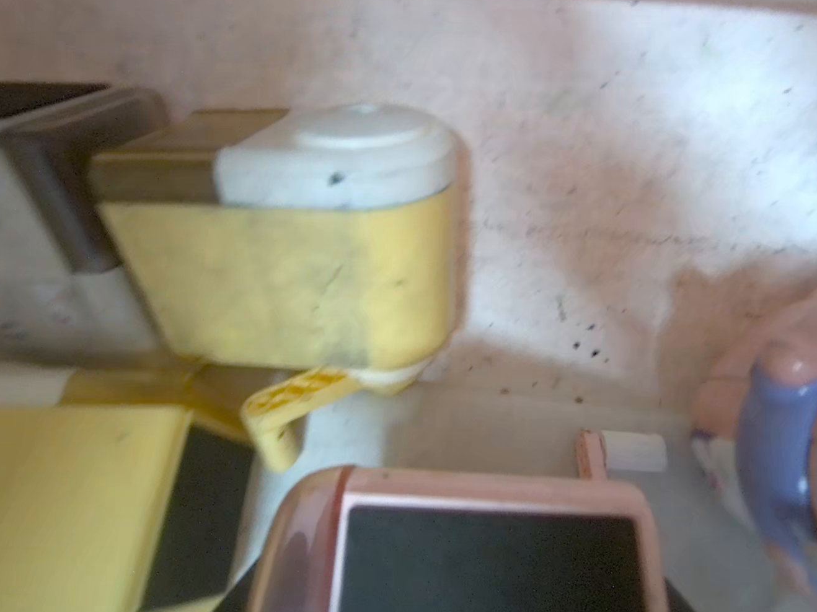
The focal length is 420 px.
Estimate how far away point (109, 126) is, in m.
0.109
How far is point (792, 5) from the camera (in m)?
0.109
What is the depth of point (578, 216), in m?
0.134
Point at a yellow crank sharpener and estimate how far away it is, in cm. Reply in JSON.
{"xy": [281, 218], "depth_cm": 10.0}
